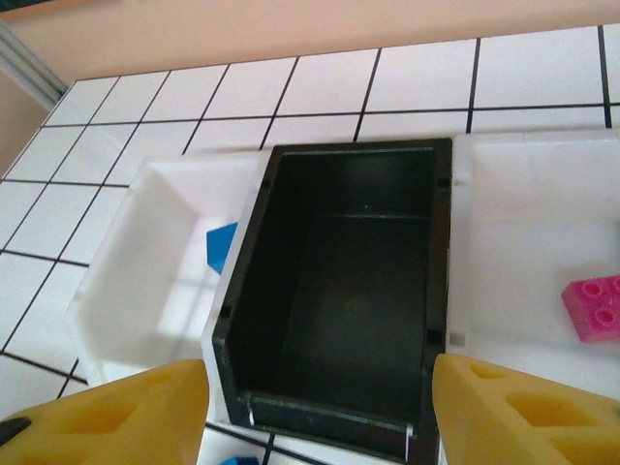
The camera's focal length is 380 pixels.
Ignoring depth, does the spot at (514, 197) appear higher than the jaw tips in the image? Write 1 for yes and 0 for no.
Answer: 1.
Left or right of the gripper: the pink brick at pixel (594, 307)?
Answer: Right, that's it.
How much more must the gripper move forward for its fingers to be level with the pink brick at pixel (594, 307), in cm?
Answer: That'd be 10.7 cm.
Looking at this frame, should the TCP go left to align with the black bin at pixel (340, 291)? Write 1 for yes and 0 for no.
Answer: 0
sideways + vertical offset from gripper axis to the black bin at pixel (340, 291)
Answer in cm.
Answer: To center the black bin at pixel (340, 291) on the tool axis, the gripper moves 2.0 cm right and 9.1 cm down.
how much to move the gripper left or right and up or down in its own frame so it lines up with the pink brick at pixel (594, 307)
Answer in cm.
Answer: The gripper should go 15.9 cm right and 6.0 cm down.
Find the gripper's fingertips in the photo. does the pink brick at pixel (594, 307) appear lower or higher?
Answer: In the photo, the pink brick at pixel (594, 307) appears higher than the gripper's fingertips.
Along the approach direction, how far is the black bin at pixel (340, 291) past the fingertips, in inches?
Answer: Looks like 6.6 in.
